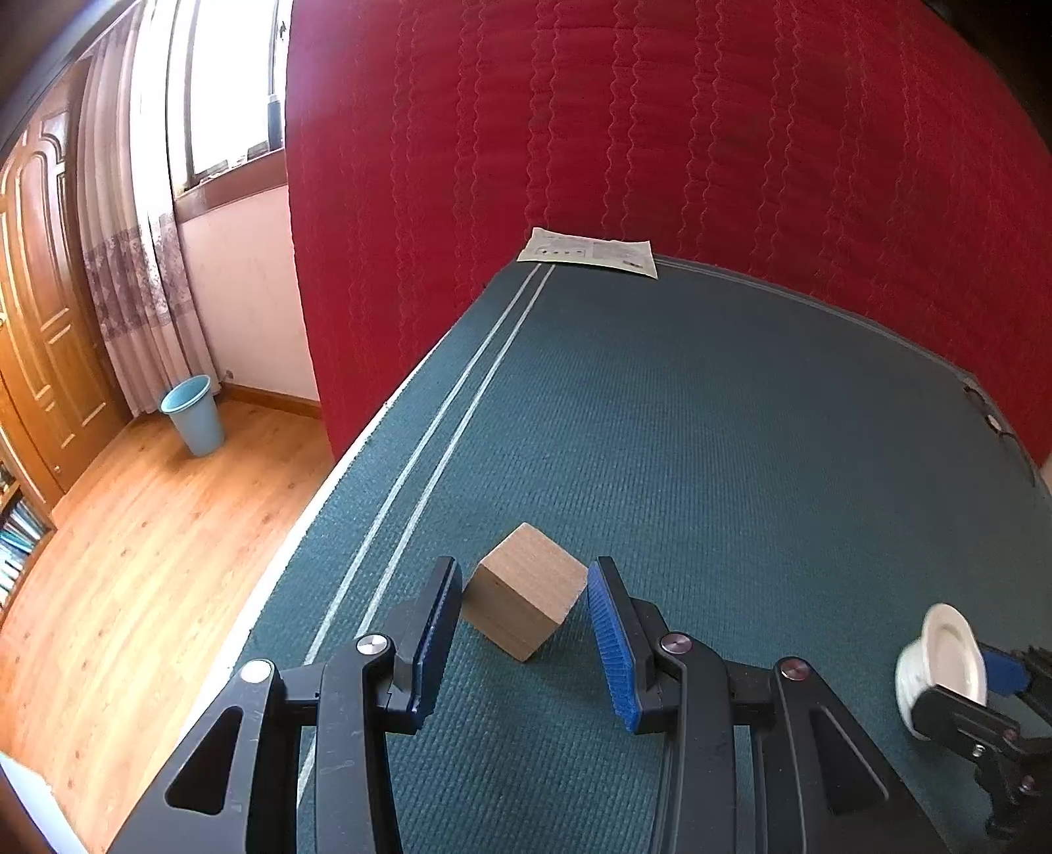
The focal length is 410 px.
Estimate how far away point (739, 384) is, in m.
0.240
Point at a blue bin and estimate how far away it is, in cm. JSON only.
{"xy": [194, 414], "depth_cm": 105.3}
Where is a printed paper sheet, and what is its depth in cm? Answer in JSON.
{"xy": [589, 249], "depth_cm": 39.7}
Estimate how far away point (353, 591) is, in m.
0.136
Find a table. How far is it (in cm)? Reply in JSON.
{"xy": [724, 426], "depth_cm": 21.0}
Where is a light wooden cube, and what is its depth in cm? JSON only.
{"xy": [523, 590], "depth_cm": 11.3}
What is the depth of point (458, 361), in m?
0.243
